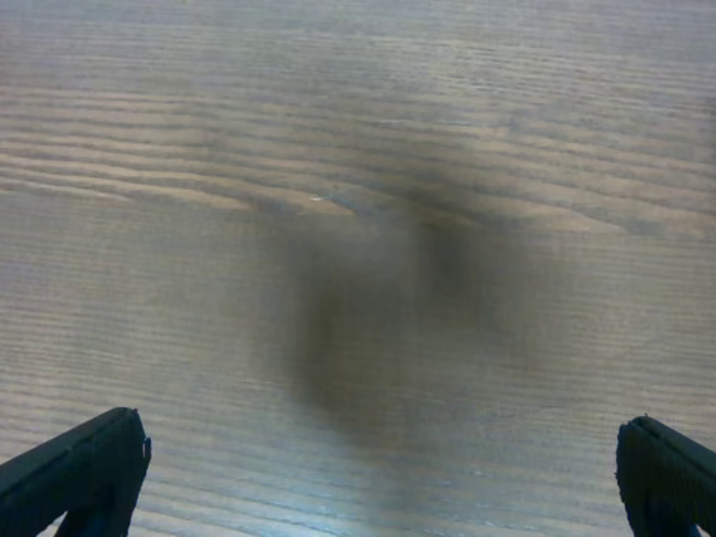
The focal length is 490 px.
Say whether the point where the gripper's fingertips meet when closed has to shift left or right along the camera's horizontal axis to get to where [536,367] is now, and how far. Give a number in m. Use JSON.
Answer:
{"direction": "right", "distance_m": 0.091}

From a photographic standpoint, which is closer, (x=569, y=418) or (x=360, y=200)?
(x=569, y=418)

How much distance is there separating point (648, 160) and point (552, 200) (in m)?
0.069

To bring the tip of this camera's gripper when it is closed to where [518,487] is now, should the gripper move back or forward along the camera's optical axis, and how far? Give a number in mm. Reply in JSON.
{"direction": "forward", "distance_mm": 140}

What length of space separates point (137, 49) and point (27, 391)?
0.237 metres

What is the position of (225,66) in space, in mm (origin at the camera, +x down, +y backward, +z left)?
(-140, -339, 91)

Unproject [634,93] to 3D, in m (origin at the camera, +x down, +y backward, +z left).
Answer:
(-0.116, -0.310, -0.184)

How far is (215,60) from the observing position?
341mm

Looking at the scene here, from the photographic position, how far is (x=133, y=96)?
33.5 centimetres

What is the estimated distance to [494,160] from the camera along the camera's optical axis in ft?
0.982

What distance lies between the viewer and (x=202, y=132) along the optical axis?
32.0 centimetres

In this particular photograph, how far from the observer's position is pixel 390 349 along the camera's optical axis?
0.263 meters

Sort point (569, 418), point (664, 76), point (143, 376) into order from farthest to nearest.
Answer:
point (664, 76) → point (143, 376) → point (569, 418)

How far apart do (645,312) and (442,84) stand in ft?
0.626

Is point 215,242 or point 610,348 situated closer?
point 610,348

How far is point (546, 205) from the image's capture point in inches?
11.28

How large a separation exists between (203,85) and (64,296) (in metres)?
0.161

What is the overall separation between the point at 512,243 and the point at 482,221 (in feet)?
0.072

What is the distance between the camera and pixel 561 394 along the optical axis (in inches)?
9.77

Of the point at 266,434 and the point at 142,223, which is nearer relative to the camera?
the point at 266,434

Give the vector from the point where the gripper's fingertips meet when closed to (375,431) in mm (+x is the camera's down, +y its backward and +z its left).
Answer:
(50, -154, -5)

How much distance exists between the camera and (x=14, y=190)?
1.029 feet

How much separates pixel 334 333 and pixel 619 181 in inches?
7.73

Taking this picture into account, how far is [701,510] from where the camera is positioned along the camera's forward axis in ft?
0.225

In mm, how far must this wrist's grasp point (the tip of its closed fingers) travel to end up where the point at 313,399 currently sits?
168

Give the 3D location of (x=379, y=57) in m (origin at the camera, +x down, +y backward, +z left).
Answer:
(-0.146, -0.334, -0.015)

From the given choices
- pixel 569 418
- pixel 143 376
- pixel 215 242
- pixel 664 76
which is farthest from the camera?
pixel 664 76
